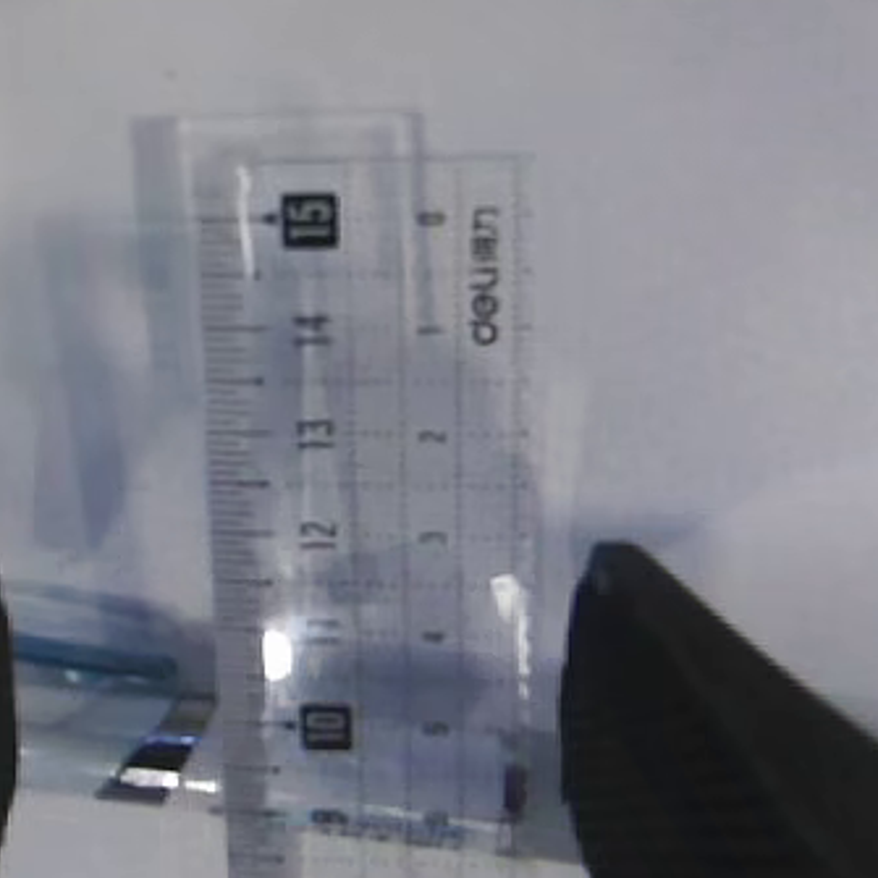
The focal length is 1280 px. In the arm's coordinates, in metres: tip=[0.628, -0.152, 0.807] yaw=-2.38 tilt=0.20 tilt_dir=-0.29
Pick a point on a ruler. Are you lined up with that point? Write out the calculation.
Ruler: pixel (365, 284)
Spot straight below the gripper: (282, 566)
Offset right in the picture ≈ 0.008 m
Offset up in the picture ≈ 0.028 m
Picture right, in the arm's axes = (cos(yaw), sin(yaw)) = (cos(-2.38), sin(-2.38)) = (-0.724, -0.690)
Picture up, in the arm's axes = (-sin(yaw), cos(yaw)) = (0.690, -0.724)
Move = offset right × picture right + offset up × picture up = 0.008 × (-0.724, -0.690) + 0.028 × (0.690, -0.724) = (0.014, -0.026) m
Goal = tip + move = (0.628, -0.152) + (0.014, -0.026) = (0.642, -0.178) m
Length of the move = √(0.014² + (-0.026)²) = 0.030 m
Lined up (within 0.02 m)? 0.030 ≥ 0.02, so no
